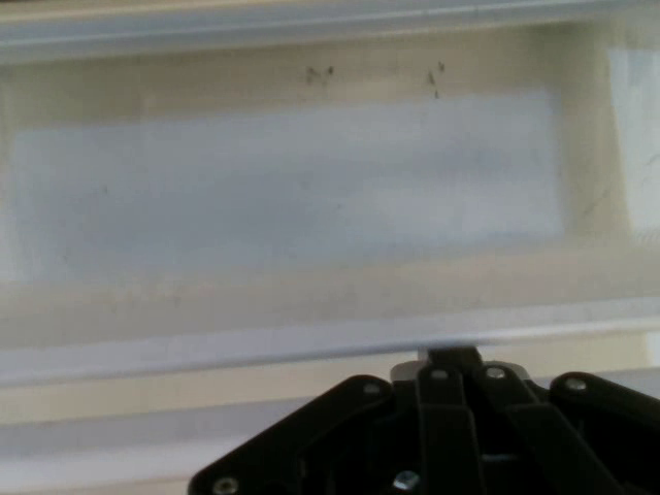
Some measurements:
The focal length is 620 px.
**Question:** Check whether the distance from the camera to the point at (95,118) exceeds 600 mm. (Y/N)
**Answer:** N

**Question:** In three-dimensional space, how far apart are the point at (182,59) and the point at (295,156) (millimetres)? A rough figure will do. Number only.
**Answer:** 90

**Question:** what depth is the point at (422,187) at
Give it in millimetres. A rough figure will do. Number only.
**Answer:** 371

**Question:** I need the actual distance from the point at (422,187) to the point at (388,48), not the on-screen one. Give it in millimetres. A rough figure will do. Number only.
**Answer:** 88

**Question:** Would the point at (380,188) be more than 250 mm from the camera in this shot? (Y/N)
**Answer:** Y

**Question:** What's the range from the camera to the point at (239,135) (millimetres)? A rough figure will do. Number only.
**Answer:** 376

**Question:** dist the point at (239,135) to the point at (95,118) (millimetres)? A rough figure will do. Number only.
**Answer:** 87

